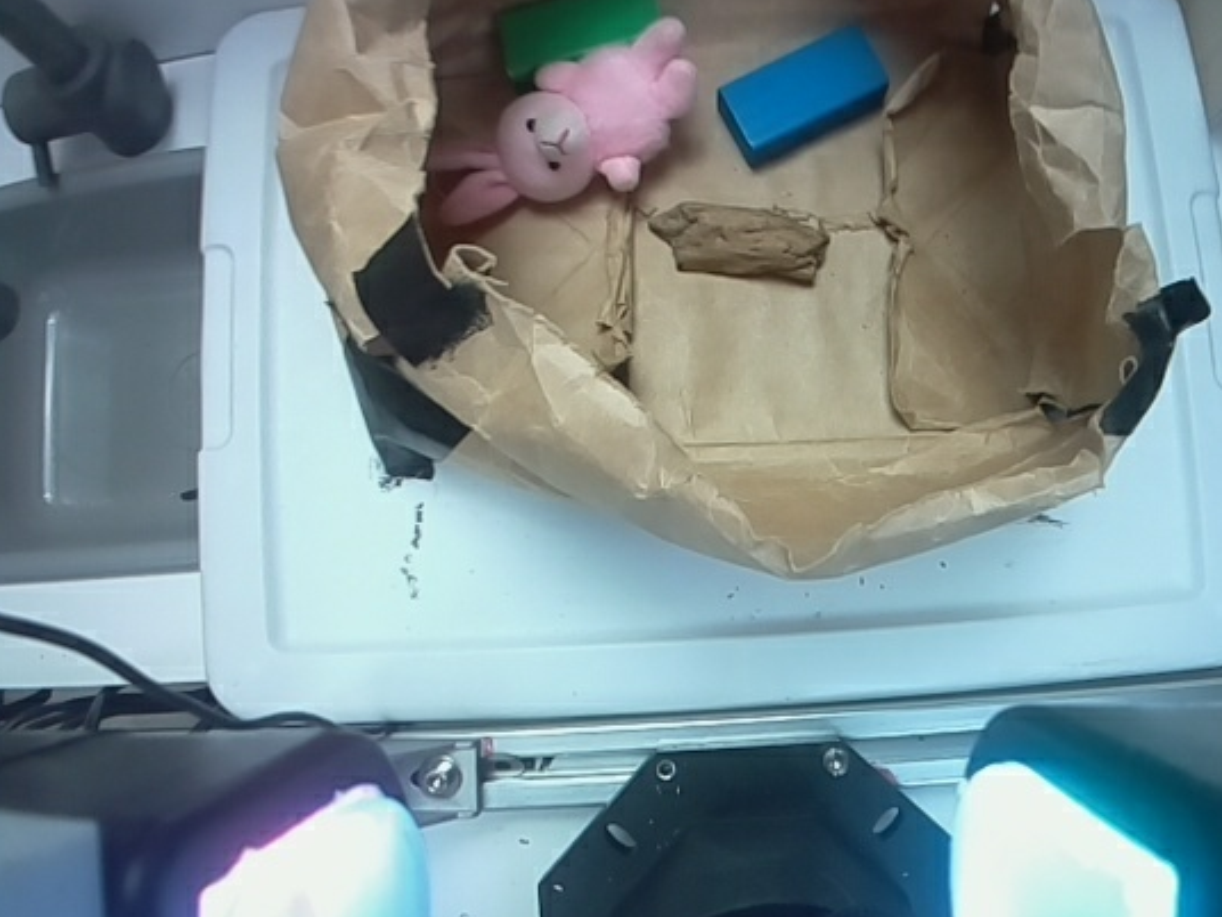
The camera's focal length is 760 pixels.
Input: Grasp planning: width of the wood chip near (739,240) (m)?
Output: 0.028 m
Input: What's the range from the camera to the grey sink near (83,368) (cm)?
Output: 31.7 cm
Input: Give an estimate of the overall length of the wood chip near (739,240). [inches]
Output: 2.7 in
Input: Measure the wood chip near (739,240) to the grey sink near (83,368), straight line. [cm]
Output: 29.1 cm
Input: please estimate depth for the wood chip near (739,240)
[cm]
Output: 28.6 cm
